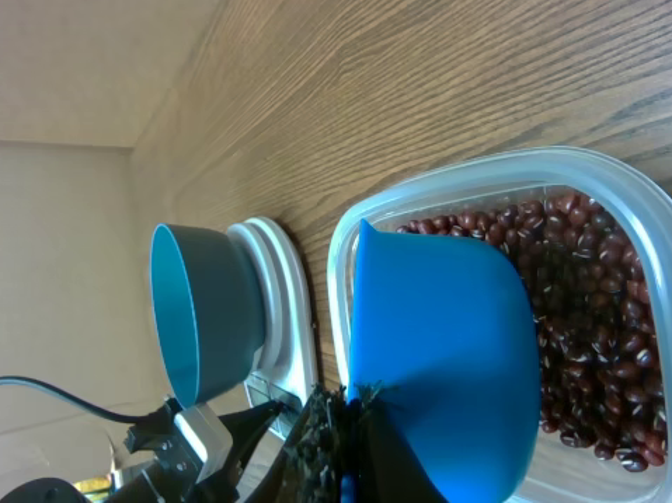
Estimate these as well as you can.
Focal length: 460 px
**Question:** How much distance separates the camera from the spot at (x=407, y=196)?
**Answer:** 0.177m

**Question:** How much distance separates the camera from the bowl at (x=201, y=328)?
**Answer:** 0.342m

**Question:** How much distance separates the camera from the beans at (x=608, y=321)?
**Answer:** 0.142m

